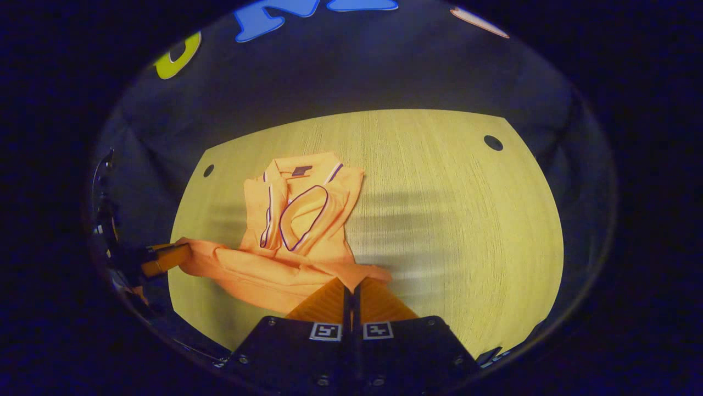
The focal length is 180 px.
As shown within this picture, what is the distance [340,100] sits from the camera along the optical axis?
41.2cm

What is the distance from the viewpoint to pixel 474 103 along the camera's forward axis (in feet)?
1.121

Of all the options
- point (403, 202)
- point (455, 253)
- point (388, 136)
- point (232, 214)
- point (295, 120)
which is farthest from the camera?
point (295, 120)

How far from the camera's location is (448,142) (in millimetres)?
351

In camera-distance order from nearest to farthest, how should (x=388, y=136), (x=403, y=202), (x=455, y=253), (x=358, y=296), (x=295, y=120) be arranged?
(x=358, y=296) → (x=455, y=253) → (x=403, y=202) → (x=388, y=136) → (x=295, y=120)

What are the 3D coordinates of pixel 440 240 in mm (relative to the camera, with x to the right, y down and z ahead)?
(137, 67, 245)

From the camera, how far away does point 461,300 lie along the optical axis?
0.185 meters

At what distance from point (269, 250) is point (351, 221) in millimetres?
153

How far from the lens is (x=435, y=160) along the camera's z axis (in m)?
0.333

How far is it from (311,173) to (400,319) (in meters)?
0.340

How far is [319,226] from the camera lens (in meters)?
0.269

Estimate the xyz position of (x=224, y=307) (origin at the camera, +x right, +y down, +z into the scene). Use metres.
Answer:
(-0.263, 0.244, 0.224)

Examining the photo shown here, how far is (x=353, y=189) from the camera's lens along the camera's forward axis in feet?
1.068

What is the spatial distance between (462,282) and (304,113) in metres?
0.594

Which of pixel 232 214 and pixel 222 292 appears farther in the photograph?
pixel 232 214

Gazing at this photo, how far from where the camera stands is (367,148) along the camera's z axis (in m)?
0.382

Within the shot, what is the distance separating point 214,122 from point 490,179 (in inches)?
32.63

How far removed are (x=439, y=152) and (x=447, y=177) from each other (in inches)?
3.07

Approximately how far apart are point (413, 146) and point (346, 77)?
0.261 meters

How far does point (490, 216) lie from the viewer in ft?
0.798

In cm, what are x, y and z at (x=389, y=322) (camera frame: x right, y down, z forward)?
(1.9, 6.8, 6.8)

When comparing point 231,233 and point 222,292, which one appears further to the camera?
point 231,233
